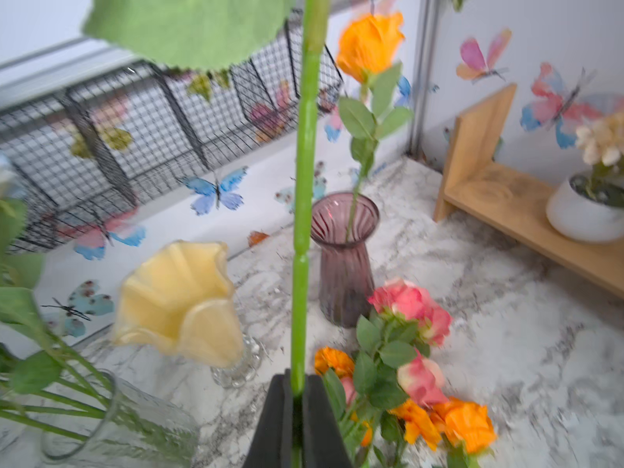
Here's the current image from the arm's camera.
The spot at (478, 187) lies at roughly 55 cm from the camera.
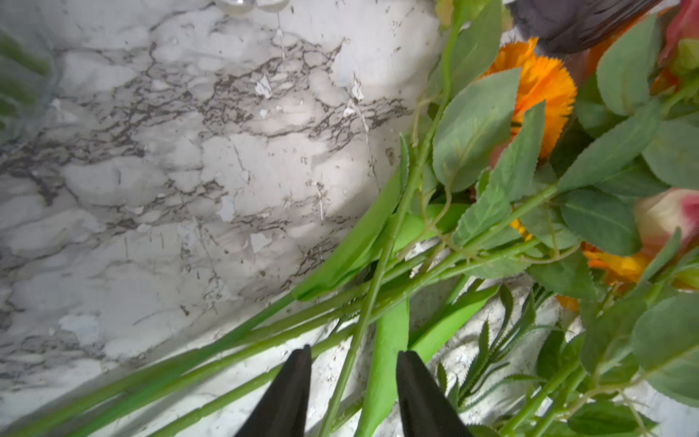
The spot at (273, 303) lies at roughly 13 cm from the camera.
